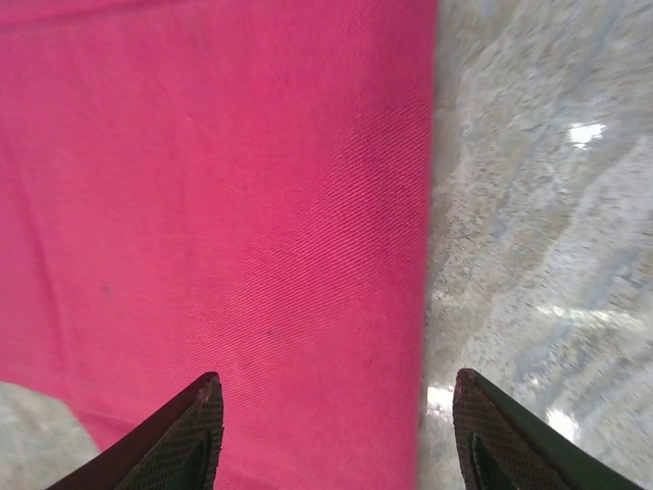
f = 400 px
Q1. does point (612, 396) sit closer to the lens than point (234, 176) does
A1. Yep

Q2. does point (227, 23) sit closer to the lens than point (582, 199) does
A2. Nope

Q3. does point (593, 166) sit closer to the lens than point (551, 422) does
A3. Yep

Q4. Between point (612, 396) and point (582, 199), how far is it?
A4. approx 78 millimetres

Q5. Depth estimate for point (410, 345), please.
A5. Point (410, 345) sits about 174 millimetres away.

